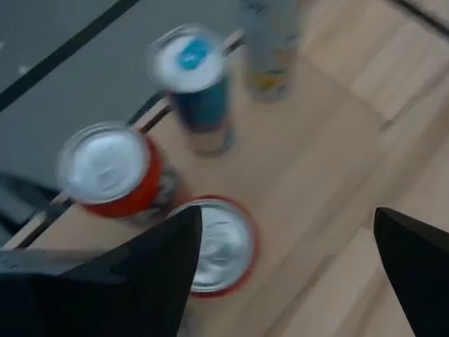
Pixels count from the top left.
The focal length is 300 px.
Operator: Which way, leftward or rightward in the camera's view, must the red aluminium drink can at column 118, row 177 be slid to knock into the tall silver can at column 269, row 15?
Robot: Rightward.
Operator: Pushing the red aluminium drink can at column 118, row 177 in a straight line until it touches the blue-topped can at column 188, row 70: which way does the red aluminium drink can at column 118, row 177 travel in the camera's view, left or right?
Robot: Right.
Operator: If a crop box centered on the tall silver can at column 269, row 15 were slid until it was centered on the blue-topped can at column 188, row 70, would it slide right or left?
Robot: Left.
